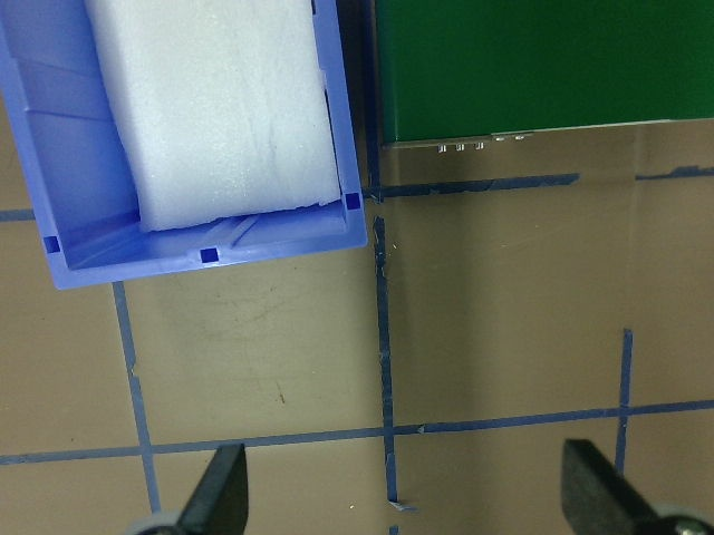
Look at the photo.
3D distance between point 289,145 and point 261,504 ... 362 mm
distance camera to point 289,145 ... 416 mm
sensor-to-point 568,239 distance ... 481 mm
larger camera distance point 261,504 or point 215,208 ... point 261,504
